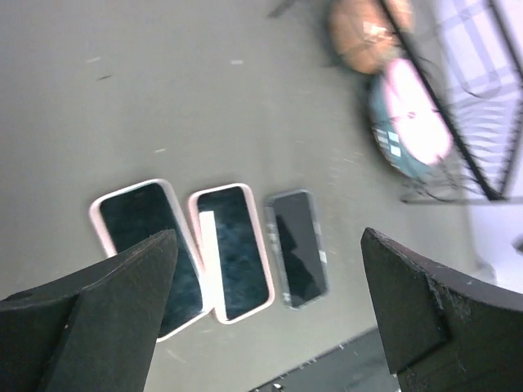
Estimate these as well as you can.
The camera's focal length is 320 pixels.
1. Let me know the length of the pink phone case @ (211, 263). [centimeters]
15.4cm
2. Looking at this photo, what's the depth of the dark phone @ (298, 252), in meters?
0.424m
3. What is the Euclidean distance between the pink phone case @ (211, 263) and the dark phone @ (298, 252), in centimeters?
12.7cm
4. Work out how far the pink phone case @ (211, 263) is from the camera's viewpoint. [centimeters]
35.0cm
